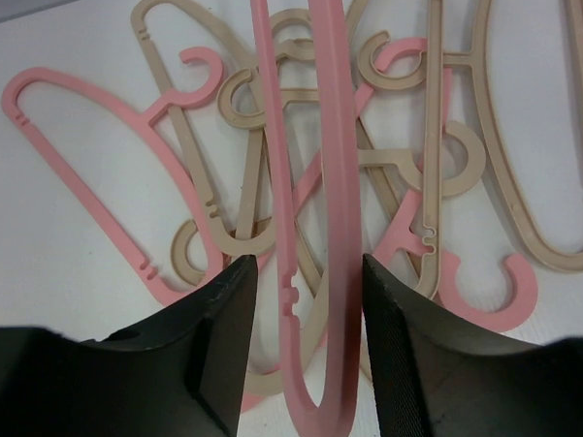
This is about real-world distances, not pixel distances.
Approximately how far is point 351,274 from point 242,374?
1.92 inches

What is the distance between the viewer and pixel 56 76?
0.501 m

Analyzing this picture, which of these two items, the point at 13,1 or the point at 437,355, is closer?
the point at 437,355

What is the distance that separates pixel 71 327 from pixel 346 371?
0.344 metres

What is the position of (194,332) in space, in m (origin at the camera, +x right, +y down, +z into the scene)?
(-0.020, 0.023, 0.077)

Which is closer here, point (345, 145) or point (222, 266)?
point (345, 145)

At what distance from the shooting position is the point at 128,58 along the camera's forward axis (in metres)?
0.494

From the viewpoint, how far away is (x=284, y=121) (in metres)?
0.402

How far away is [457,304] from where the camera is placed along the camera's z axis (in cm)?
30.4

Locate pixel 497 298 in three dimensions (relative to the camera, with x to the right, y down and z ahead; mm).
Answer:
(171, 67, 309)

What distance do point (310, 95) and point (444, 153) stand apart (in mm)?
146

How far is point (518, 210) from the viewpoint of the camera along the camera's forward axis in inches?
12.68

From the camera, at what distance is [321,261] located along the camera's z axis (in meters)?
0.349

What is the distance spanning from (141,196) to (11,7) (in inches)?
17.10

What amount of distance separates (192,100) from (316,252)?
229mm

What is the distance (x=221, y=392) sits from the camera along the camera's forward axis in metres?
0.094

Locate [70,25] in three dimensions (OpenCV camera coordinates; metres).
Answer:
(-0.315, -0.275, 0.542)

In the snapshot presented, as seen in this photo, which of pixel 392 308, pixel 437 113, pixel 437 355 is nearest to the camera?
pixel 437 355

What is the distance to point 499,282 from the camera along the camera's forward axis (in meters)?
0.313

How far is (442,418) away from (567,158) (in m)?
0.371

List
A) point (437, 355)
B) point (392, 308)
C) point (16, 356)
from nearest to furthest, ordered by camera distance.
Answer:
point (16, 356), point (437, 355), point (392, 308)

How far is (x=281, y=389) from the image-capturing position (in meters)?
0.292

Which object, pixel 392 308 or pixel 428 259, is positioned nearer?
pixel 392 308
